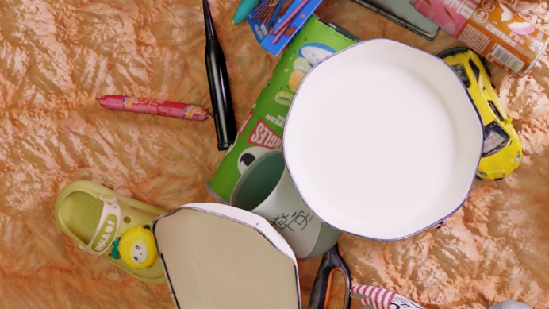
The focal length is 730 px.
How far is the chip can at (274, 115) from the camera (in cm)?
82.8
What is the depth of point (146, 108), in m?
0.875
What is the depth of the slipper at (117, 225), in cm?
86.8
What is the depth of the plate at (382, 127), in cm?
75.0
